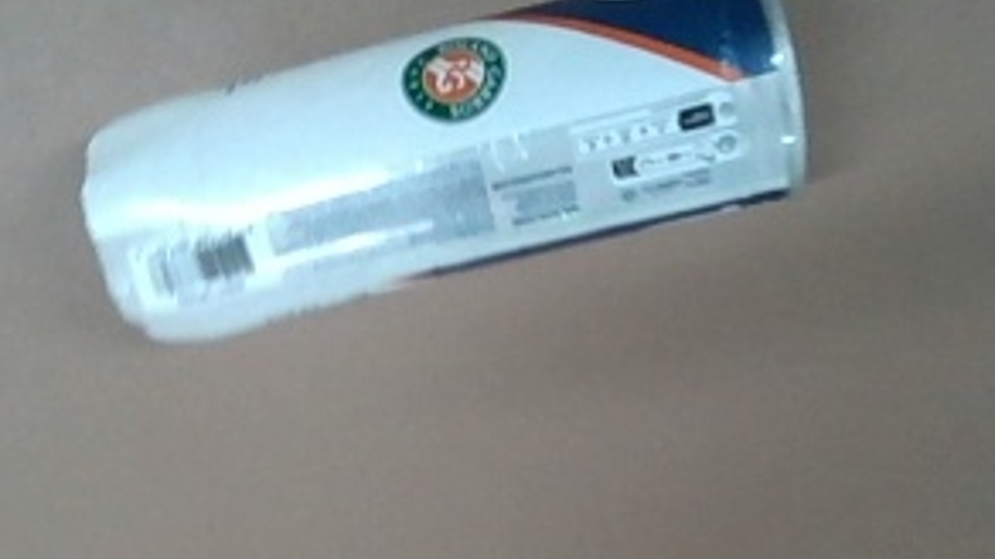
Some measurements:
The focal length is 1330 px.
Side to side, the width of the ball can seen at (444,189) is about 2.7 inches.
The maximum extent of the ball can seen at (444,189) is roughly 8.3 inches.
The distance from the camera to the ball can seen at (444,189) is 15.0 inches.
